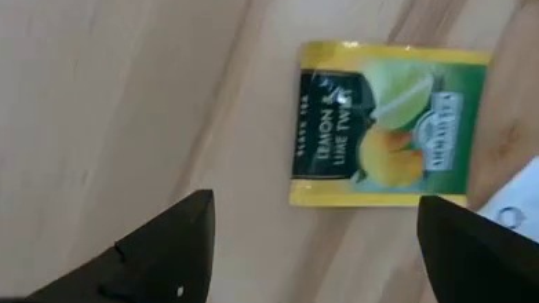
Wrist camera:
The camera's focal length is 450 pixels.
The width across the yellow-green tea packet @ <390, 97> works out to 75 mm.
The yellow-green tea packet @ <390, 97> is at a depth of 182 mm.
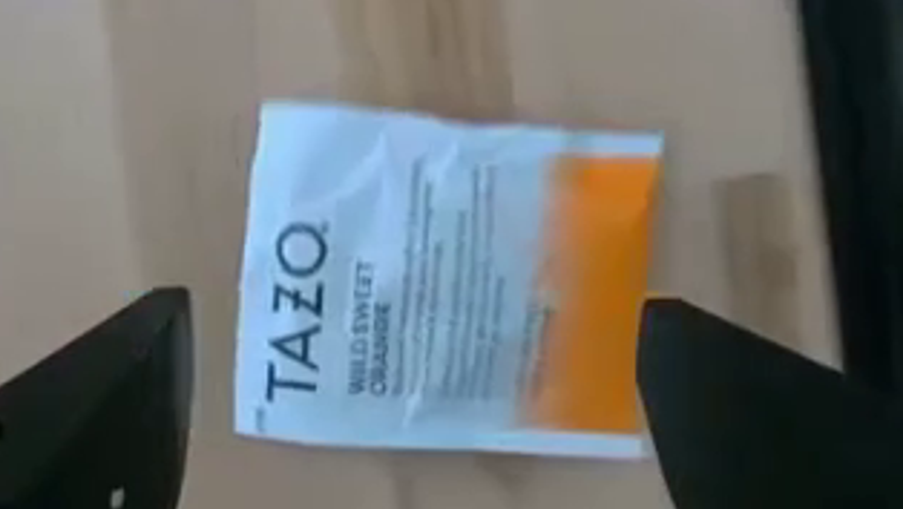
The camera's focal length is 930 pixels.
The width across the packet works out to 88 mm.
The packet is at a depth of 202 mm.
